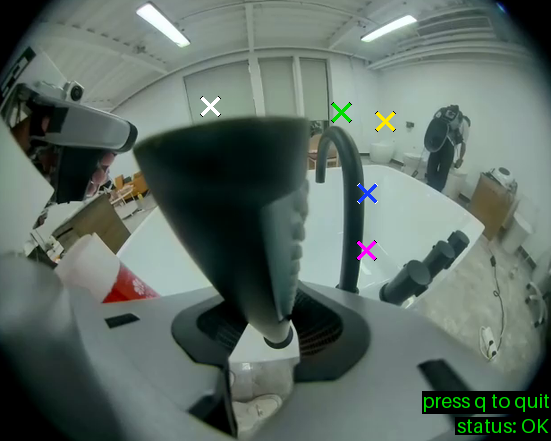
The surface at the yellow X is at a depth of 255 centimeters.
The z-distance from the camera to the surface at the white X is 248 centimeters.
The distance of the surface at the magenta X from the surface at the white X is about 407 centimeters.
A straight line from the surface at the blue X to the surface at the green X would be 334 centimeters long.
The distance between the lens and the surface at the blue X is 84 centimeters.
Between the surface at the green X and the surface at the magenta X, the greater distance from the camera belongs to the surface at the green X.
